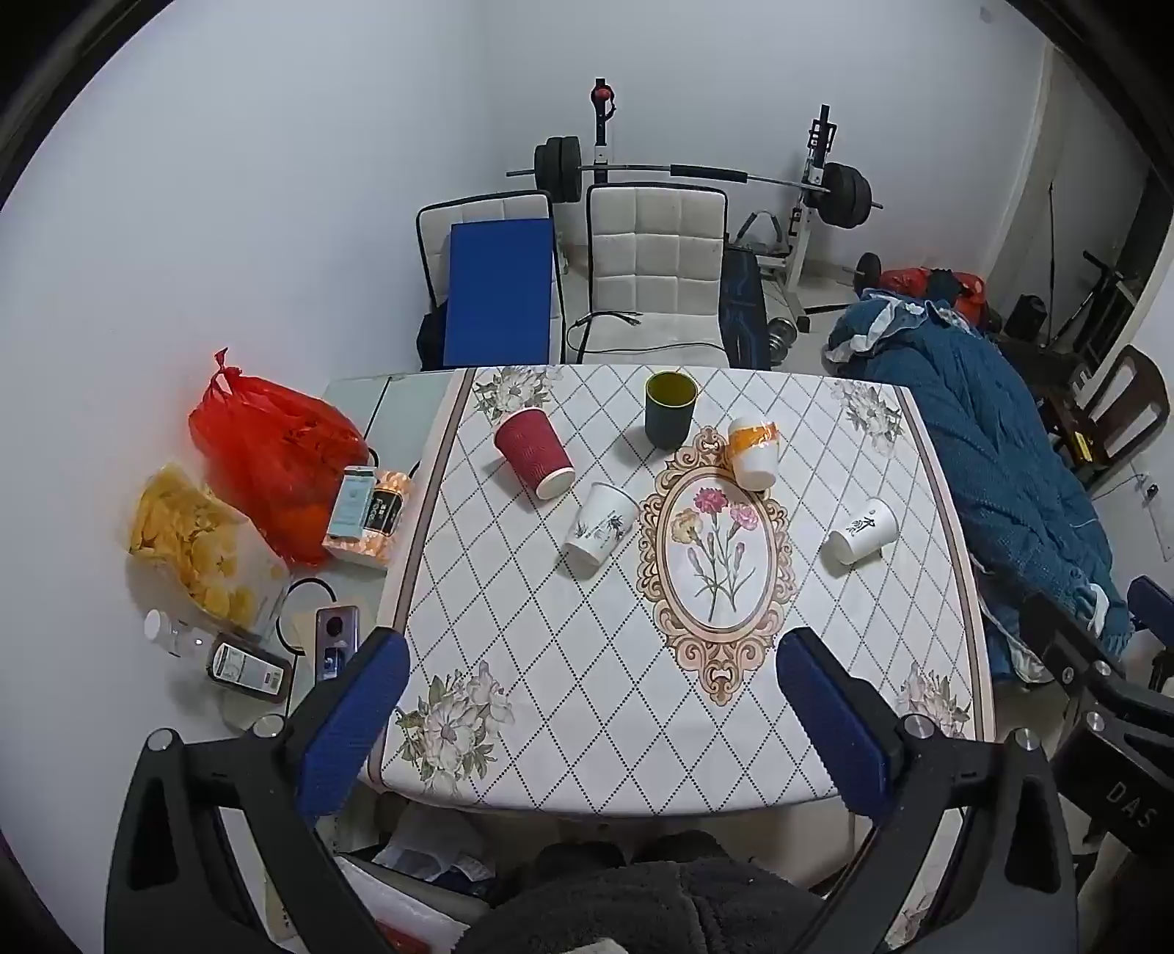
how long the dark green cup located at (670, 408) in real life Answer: about 0.12 metres
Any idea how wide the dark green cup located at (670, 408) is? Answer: about 0.07 metres
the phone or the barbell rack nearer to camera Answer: the phone
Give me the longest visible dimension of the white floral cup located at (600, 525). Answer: about 0.10 metres
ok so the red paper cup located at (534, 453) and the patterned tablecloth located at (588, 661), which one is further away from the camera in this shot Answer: the red paper cup
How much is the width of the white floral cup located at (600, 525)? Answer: about 0.06 metres
